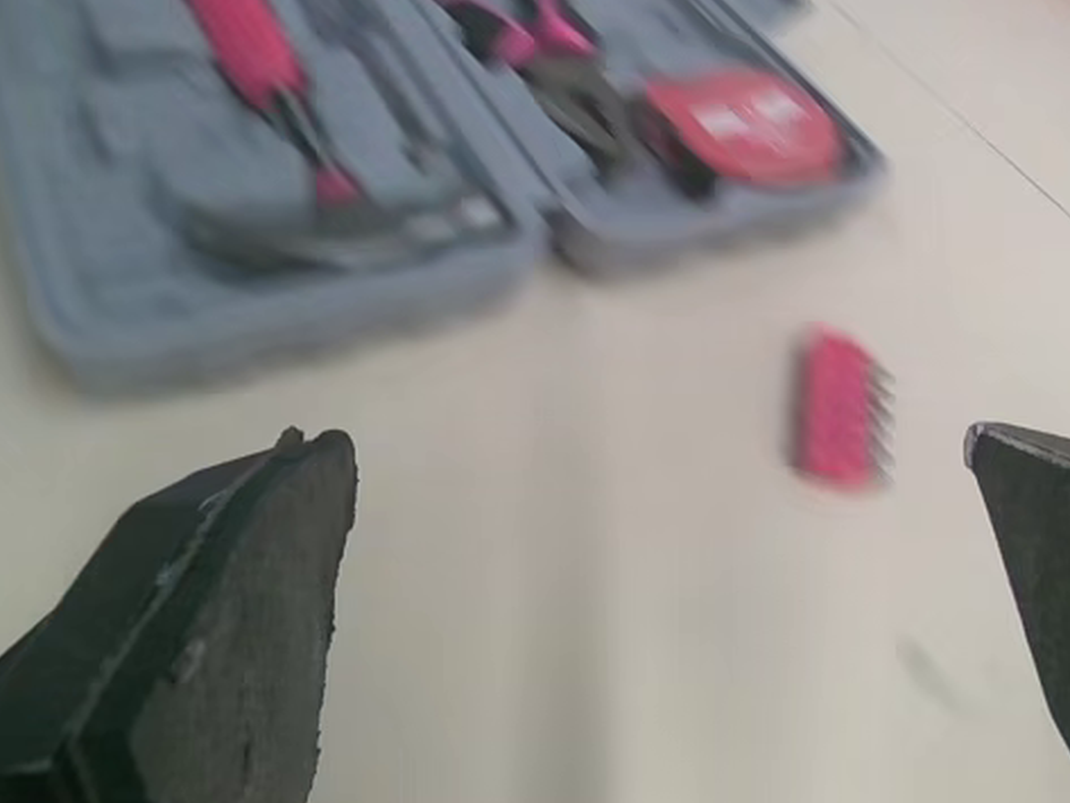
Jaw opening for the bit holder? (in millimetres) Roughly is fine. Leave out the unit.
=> 26
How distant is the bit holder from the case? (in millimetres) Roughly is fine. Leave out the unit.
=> 192
